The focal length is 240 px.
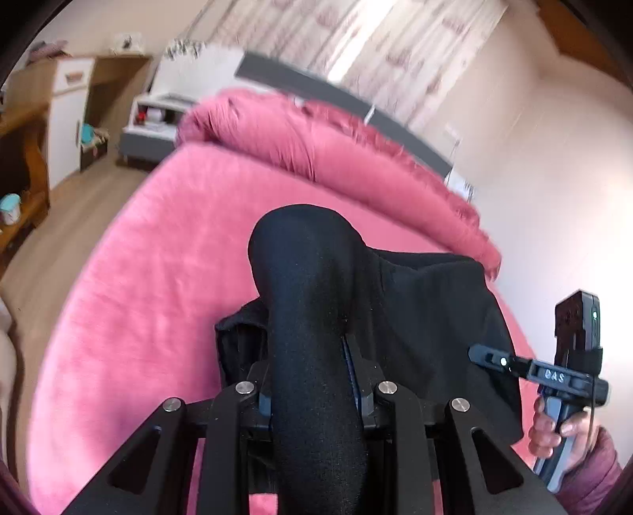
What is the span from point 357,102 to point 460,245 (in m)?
1.120

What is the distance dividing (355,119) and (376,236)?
718 millimetres

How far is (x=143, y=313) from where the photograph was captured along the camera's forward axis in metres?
0.232

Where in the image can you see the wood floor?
(79, 206)

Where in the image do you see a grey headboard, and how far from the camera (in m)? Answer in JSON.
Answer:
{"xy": [336, 95], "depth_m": 1.242}

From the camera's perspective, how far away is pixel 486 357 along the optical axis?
15.0cm

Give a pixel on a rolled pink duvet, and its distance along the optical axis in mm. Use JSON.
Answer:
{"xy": [317, 147], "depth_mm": 660}

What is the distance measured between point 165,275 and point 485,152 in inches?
102.37

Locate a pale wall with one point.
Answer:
[554, 178]

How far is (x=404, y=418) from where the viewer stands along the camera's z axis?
52 mm

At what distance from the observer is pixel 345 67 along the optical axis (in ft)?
3.696

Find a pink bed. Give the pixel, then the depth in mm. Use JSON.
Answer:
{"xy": [158, 258], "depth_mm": 292}

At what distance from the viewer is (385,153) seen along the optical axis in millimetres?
1056

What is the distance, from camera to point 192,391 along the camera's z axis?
20.5 centimetres

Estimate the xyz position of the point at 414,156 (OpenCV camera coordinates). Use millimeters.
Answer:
(780, -925, 1616)

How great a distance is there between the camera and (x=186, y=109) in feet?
3.151

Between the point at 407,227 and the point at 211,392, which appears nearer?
the point at 211,392

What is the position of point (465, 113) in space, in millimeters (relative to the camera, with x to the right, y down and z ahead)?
(1292, -1381, 1429)

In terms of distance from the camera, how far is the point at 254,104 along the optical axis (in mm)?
629

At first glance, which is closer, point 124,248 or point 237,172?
point 124,248

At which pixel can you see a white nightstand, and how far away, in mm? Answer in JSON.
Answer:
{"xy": [154, 119], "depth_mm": 967}

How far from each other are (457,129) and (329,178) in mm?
1754

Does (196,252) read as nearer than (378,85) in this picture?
Yes
